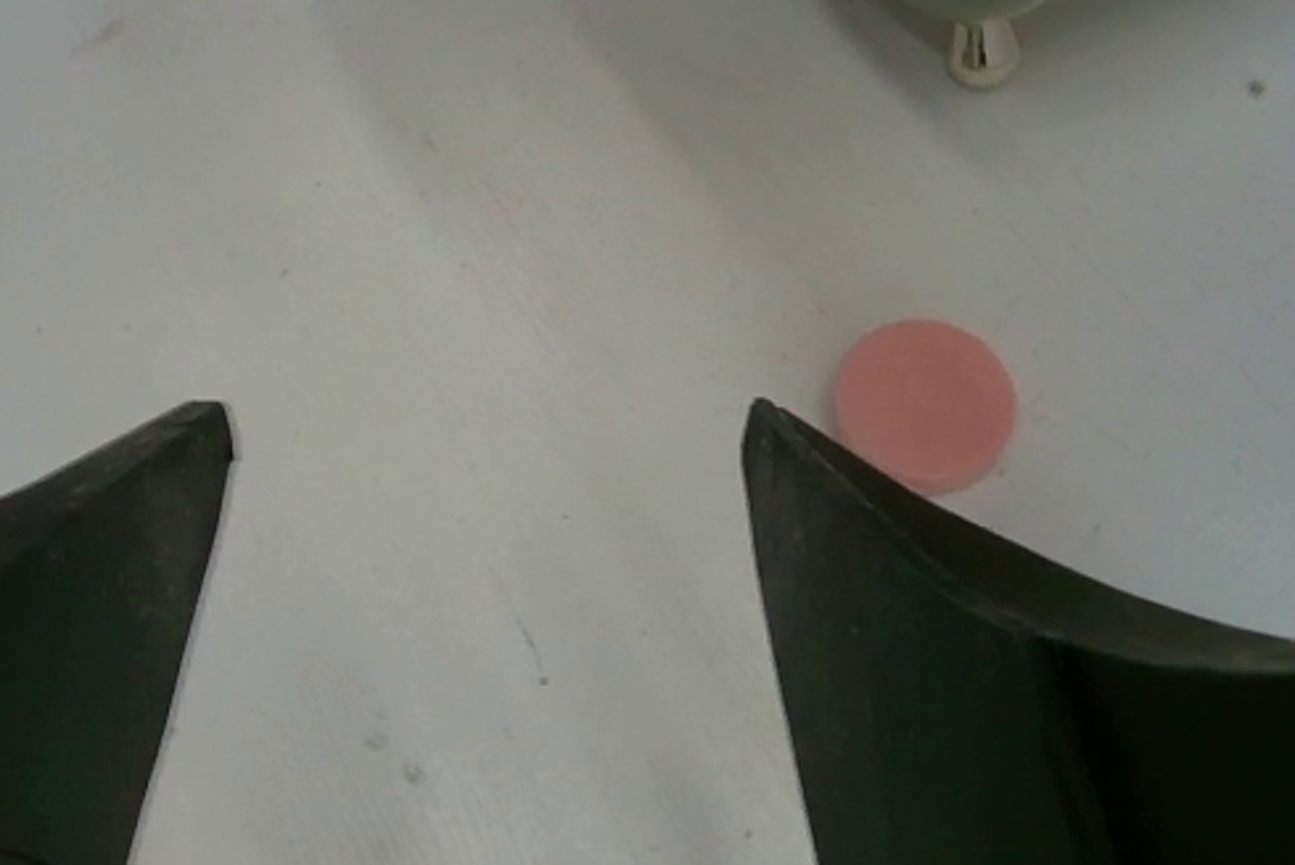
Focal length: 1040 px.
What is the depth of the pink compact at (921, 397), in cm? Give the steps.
Actual span ≈ 5.5 cm
Opposite edges: (849, 349), (1003, 452)
Apparent span = √((1003 − 849)² + (452 − 349)²) = 185 px
Distance from the camera = focal length × actual span ÷ apparent span = 1040 × 5.5 ÷ 185 = 30.9 cm
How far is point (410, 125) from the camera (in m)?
0.43
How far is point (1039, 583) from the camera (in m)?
0.09
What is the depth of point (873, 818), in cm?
9.6
